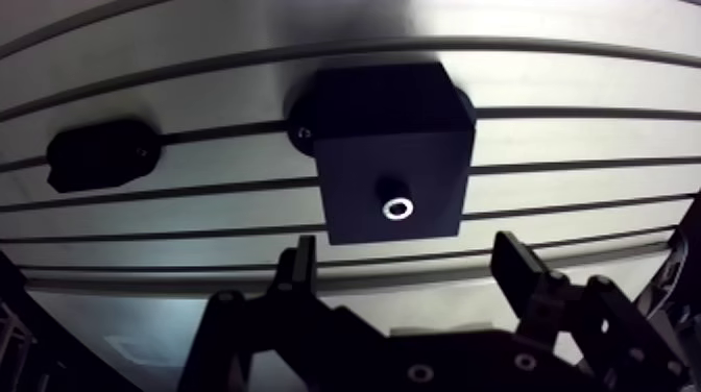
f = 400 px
1. nearer the camera? the spot at pixel (459, 210) or the spot at pixel (524, 329)
Between the spot at pixel (459, 210) and the spot at pixel (524, 329), the lens is nearest to the spot at pixel (524, 329).
2. nearer the camera? the spot at pixel (606, 31) or the spot at pixel (208, 150)
Between the spot at pixel (606, 31) and the spot at pixel (208, 150), the lens is nearest to the spot at pixel (606, 31).
3. nearer the camera? the spot at pixel (30, 271) or the spot at pixel (662, 328)
Between the spot at pixel (30, 271) and the spot at pixel (662, 328), the lens is nearest to the spot at pixel (30, 271).
4. Distance between the spot at pixel (30, 271) and the spot at pixel (662, 328) please
Measured point to point, the spot at pixel (30, 271) and the spot at pixel (662, 328) are 376.4 cm apart.
5. camera to the spot at pixel (63, 261) distance pls
The camera's distance to the spot at pixel (63, 261) comes out to 36.9 cm.
6. What's the 3D distance the spot at pixel (208, 150) to the spot at pixel (459, 210)?
A straight line from the spot at pixel (208, 150) to the spot at pixel (459, 210) would be 17.1 cm long.
7. How far is the spot at pixel (524, 329) away from the spot at pixel (63, 261)?
Measured in 3D, the distance from the spot at pixel (524, 329) to the spot at pixel (63, 261) is 45.0 cm.
